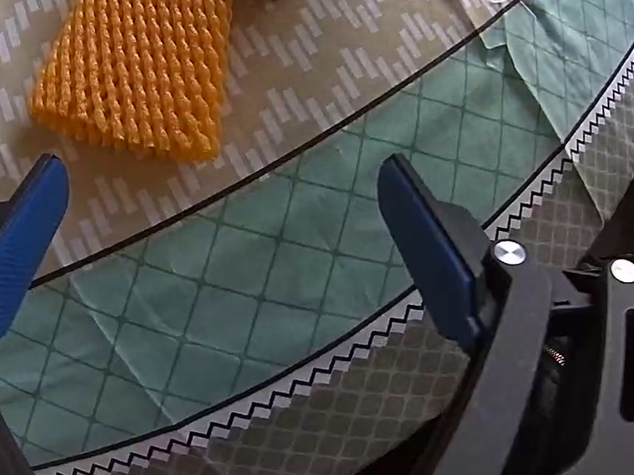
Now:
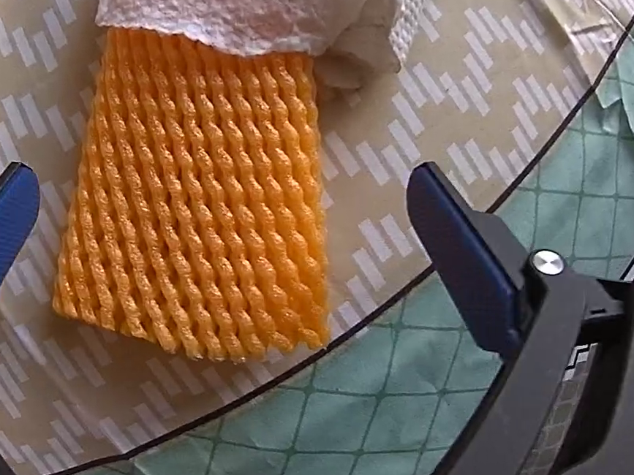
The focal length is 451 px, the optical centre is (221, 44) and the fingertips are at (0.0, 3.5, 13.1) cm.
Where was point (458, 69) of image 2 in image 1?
out of view
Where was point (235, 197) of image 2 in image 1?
[167, 34]
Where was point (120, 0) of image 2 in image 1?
out of view
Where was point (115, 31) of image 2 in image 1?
out of view
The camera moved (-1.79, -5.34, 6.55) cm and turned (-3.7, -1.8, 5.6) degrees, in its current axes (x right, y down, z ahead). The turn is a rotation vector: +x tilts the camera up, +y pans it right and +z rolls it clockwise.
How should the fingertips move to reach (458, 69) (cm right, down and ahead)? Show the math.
Same point in image 1: out of view, so can't triangulate
Estimated depth ≈ 15.2 cm
Right of the camera ≈ 8.9 cm
Down from the camera ≈ 1.0 cm
From the fingertips = (right, down, depth) - fingertips = (8.9, 1.0, 15.2) - (0.0, 3.5, 13.1) = (8.9, -2.5, 2.1) cm
Between the fingers? no
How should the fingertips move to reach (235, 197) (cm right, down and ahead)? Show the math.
Same point in image 1: (167, 34)
Lens distortion: small
Without the rotation = (167, 34) rotated by (3.7, 1.8, -5.6) degrees = (179, 10)
Shift in y = 10 - 197 = -187 px
Pixels from centre = 10 - 44 = -34 px
Depth = (focal length * move down - pixels from centre * move ahead) / shift = (451 * (-5.34) - (-34) * 6.55) / (-187) = (-2408.34 - (-222.7)) / (-187) = -2185.64 / (-187) = 11.7 cm
Right of the camera ≈ 0.4 cm
Down from the camera ≈ 4.2 cm
From the fingertips = (right, down, depth) - fingertips = (0.4, 4.2, 11.7) - (0.0, 3.5, 13.1) = (0.4, 0.7, -1.4) cm
Between the fingers? yes
